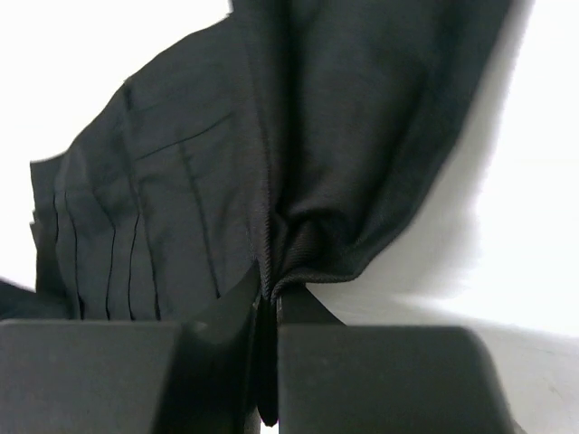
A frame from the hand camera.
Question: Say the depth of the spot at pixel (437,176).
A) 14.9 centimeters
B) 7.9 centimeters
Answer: A

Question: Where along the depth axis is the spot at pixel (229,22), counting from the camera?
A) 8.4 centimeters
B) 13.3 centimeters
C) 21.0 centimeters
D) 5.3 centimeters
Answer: C

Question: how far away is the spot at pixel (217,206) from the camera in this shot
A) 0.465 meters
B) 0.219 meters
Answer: B

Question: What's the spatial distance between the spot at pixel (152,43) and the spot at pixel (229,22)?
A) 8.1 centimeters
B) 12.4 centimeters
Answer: A

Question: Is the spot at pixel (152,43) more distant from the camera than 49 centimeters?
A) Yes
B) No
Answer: B

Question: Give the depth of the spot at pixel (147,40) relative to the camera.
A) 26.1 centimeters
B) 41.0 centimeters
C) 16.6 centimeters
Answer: A

